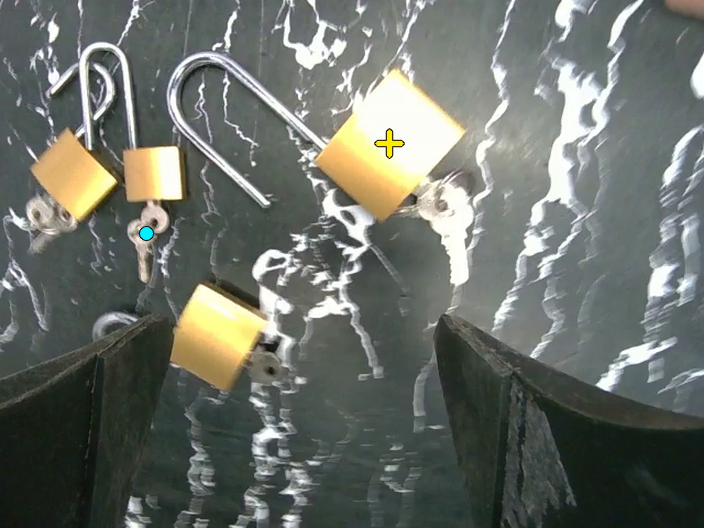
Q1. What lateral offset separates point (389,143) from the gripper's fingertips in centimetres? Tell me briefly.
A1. The side-to-side move that centers the gripper on point (389,143) is 3.9 cm right.

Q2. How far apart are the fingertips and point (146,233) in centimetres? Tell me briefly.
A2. The gap between the jaw tips and point (146,233) is about 14.2 cm.

